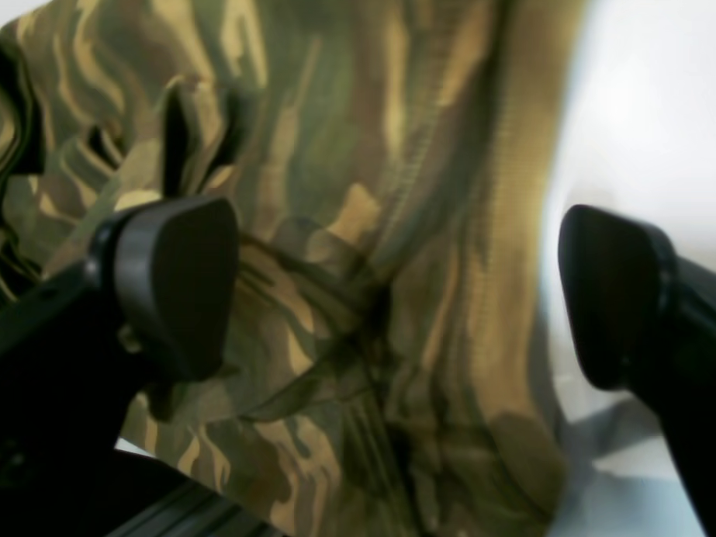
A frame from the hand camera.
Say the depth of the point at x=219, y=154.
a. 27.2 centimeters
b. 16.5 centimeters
b
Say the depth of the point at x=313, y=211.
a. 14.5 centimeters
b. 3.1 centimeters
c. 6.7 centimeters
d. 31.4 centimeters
a
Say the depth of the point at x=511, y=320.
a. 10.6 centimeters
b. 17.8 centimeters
a
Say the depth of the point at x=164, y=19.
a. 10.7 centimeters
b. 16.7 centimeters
b
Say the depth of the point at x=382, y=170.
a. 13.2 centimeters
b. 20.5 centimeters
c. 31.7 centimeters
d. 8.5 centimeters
a
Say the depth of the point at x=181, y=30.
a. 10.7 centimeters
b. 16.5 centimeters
b
